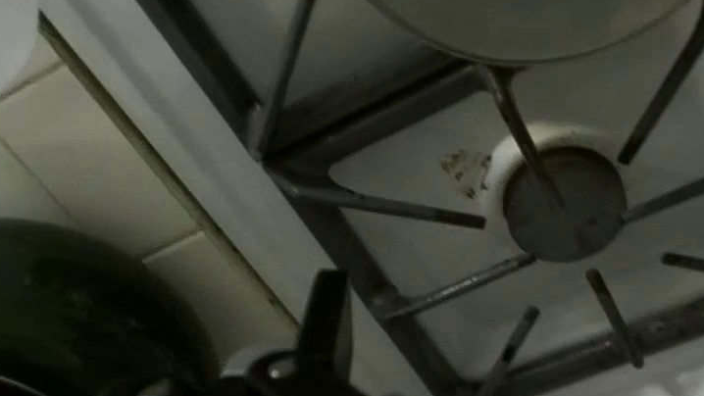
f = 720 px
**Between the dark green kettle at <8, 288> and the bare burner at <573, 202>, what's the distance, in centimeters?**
29.3cm

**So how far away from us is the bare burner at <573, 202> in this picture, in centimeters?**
37.7cm

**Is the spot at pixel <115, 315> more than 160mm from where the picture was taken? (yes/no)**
Yes

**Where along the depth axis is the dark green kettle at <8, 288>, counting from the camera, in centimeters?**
37.7cm

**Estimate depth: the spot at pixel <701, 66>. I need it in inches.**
13.6in

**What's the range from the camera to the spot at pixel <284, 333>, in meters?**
0.452m

